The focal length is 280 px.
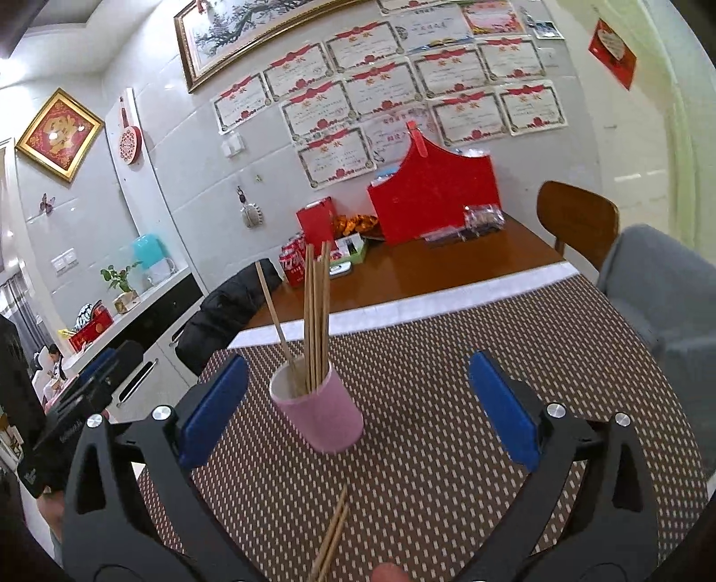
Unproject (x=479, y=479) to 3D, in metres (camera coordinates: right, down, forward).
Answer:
(0.120, 0.204, 0.202)

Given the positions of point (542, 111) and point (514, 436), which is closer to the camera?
point (514, 436)

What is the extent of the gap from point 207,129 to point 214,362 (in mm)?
1033

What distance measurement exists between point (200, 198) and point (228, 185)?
0.194 metres

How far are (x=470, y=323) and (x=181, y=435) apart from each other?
436mm

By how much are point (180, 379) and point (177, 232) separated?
0.773 m

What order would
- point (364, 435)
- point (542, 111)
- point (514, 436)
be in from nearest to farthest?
1. point (514, 436)
2. point (364, 435)
3. point (542, 111)

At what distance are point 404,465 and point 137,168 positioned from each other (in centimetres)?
174.9

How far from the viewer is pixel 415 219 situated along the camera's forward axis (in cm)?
85.8

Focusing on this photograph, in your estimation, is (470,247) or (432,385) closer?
(432,385)

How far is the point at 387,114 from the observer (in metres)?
0.888

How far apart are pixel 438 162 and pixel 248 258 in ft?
3.153

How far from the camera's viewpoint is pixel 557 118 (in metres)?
0.748

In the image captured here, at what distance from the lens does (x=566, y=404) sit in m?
0.223

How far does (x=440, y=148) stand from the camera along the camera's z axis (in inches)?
28.84

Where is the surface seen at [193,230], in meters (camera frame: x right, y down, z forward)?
(-0.868, -0.237, 1.245)

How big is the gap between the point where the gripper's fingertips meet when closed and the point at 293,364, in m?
0.224

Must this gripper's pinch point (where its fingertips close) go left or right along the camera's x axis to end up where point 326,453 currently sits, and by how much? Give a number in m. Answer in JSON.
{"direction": "left", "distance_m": 0.043}

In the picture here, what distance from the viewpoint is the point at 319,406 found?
0.265m

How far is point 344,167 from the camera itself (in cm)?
100.5

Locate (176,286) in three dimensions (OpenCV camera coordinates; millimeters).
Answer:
(-950, 58, 1212)

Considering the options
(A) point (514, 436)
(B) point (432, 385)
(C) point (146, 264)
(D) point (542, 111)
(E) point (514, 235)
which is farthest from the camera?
(C) point (146, 264)

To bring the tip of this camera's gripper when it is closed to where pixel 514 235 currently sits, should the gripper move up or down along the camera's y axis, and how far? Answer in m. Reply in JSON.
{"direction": "up", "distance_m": 0.143}

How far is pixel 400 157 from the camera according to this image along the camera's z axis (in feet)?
3.136

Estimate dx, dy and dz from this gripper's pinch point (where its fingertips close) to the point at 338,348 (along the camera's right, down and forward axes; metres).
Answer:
(-0.039, 0.098, 0.368)

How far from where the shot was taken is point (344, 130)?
3.084ft
